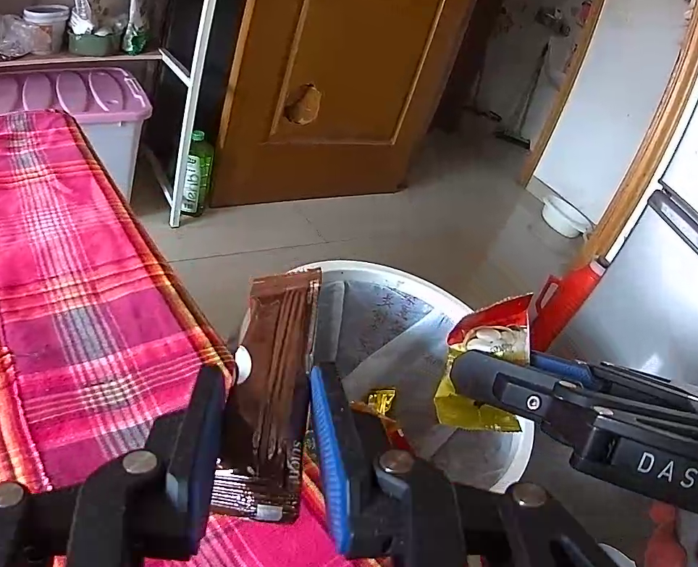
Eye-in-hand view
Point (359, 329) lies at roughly 0.4 metres from the camera.
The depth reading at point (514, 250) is 1.7 metres.
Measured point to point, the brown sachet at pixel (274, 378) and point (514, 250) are 1.8 metres apart.
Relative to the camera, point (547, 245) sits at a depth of 2.0 metres.
